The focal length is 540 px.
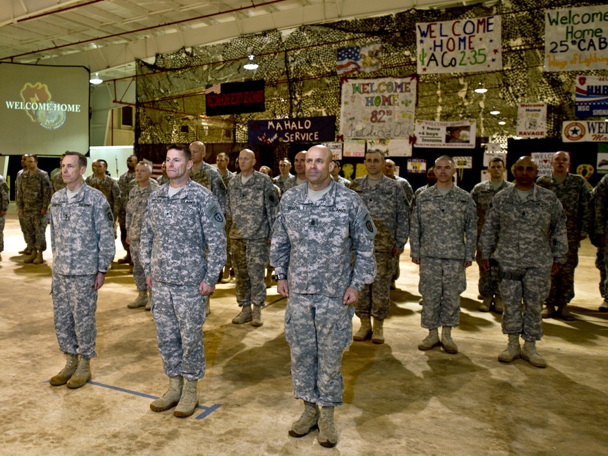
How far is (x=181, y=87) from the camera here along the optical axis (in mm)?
11373

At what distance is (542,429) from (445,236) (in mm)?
1865

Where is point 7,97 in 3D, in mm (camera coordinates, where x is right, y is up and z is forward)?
(-8440, 3722, 15198)

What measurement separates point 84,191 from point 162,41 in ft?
38.4

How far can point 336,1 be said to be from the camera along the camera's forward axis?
10966 mm

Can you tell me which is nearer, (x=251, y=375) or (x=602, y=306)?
(x=251, y=375)

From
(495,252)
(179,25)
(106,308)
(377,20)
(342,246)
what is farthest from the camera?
(179,25)

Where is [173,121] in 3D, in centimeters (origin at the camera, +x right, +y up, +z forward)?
(-280, 229, 1150)

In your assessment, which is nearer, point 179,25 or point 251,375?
point 251,375

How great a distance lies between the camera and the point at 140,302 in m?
6.40

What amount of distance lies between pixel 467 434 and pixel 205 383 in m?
1.92

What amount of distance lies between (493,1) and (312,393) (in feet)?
24.2

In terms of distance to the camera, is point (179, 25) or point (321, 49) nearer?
point (321, 49)

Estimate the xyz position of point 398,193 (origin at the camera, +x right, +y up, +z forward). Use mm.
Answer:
(900, 332, 5112)

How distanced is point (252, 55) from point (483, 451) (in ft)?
29.3

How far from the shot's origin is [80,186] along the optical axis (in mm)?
3934

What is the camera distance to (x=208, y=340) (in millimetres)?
5181

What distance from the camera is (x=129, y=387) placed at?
3.93 meters

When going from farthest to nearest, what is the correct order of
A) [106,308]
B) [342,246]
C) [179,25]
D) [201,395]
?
[179,25] > [106,308] > [201,395] > [342,246]

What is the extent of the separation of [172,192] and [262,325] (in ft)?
8.41

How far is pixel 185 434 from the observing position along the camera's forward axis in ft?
10.5

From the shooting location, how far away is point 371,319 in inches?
245

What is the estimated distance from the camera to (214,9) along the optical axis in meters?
14.3
